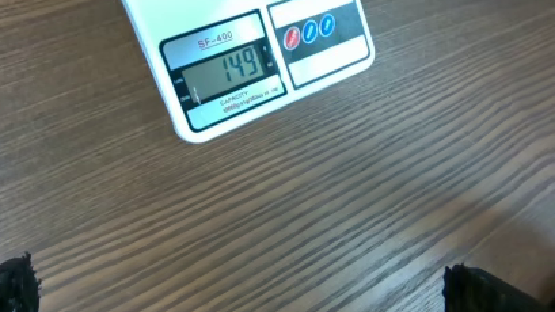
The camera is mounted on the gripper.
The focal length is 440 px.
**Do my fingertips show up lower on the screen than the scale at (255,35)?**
yes

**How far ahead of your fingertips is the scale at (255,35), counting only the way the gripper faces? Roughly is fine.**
about 20 cm

